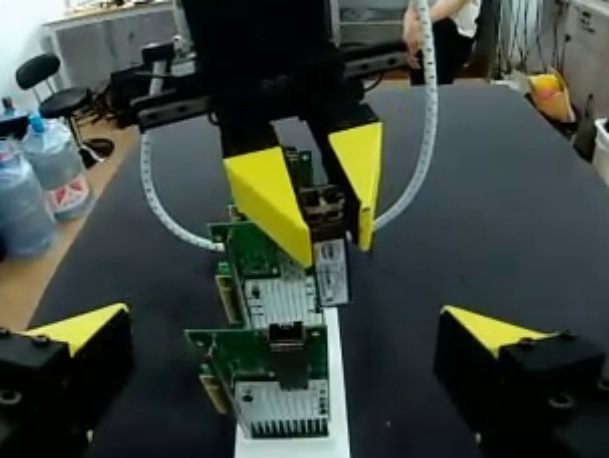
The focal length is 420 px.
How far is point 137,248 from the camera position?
0.45 meters

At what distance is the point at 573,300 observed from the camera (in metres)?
0.34

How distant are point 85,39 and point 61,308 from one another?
9.802 ft

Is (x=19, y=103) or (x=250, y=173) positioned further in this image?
(x=19, y=103)

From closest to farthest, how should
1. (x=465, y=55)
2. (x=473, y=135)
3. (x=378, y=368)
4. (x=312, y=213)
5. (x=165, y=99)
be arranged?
(x=312, y=213) → (x=165, y=99) → (x=378, y=368) → (x=473, y=135) → (x=465, y=55)

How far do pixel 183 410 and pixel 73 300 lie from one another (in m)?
0.18

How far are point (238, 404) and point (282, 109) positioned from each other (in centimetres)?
16.0

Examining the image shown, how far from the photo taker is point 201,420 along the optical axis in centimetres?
29.8

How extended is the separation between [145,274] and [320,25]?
0.33 m

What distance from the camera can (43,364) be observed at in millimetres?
65

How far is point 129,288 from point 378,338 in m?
0.25

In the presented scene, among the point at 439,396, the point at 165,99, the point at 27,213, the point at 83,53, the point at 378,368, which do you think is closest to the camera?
the point at 165,99

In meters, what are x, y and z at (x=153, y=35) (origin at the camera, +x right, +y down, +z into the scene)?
(-1.147, -1.444, 2.813)

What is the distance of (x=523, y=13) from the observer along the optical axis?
2.03 m

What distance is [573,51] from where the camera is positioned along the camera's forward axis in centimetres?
165.8

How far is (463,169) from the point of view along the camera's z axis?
52.2 centimetres

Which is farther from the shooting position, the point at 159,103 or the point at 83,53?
the point at 83,53

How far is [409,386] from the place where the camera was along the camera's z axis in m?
0.31

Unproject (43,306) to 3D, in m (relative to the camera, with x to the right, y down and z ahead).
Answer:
(-0.272, 0.093, 0.383)

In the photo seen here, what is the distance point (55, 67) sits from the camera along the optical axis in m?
1.90

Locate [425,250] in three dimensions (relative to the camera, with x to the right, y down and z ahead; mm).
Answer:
(123, 24, 423)

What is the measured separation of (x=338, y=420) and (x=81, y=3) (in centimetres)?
308.5

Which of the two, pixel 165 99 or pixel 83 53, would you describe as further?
pixel 83 53
